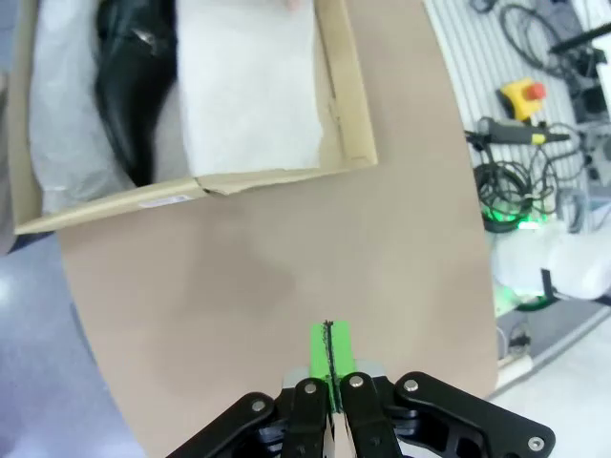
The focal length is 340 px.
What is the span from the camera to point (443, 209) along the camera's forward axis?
18.77 inches

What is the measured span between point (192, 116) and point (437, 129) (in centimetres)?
34.6

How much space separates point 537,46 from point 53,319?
188.1cm

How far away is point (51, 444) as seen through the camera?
44.95 inches

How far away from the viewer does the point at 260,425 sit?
8.9 centimetres

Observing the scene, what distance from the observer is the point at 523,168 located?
60.9 cm

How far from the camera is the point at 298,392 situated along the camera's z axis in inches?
3.88

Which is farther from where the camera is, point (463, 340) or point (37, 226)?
point (463, 340)

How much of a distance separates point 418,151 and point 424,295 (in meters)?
0.21

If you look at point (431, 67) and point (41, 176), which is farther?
point (431, 67)

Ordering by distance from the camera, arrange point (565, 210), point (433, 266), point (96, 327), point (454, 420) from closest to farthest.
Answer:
point (454, 420), point (96, 327), point (433, 266), point (565, 210)

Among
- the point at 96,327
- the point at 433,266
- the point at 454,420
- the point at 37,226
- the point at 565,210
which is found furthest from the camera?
the point at 565,210

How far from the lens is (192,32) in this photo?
0.28 meters

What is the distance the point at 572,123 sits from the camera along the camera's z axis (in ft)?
2.17

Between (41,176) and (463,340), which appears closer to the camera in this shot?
(41,176)

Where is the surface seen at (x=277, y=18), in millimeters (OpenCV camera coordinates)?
(-44, -282, 359)

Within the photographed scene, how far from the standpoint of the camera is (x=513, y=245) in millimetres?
590

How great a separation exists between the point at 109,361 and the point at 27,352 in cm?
125.0

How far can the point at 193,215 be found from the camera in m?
0.41

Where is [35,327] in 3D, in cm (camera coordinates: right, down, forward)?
(-118.2, 34.2, 110.7)

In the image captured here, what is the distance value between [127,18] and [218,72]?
0.14 m

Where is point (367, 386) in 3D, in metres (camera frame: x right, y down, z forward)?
(0.016, 0.042, 0.097)

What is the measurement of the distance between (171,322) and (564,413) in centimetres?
131.4
